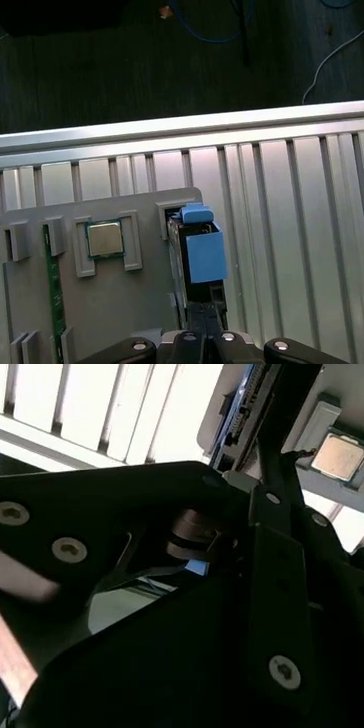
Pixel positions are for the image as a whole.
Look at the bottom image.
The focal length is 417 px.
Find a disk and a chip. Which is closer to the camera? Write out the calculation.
Disk: at (287, 368), depth ≈ 14.6 cm
Chip: at (339, 456), depth ≈ 30.5 cm
Comparison: 14.6 < 30.5
Closer to the camera: disk
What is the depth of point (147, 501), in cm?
9.6
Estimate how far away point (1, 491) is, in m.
0.080
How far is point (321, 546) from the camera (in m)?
0.114
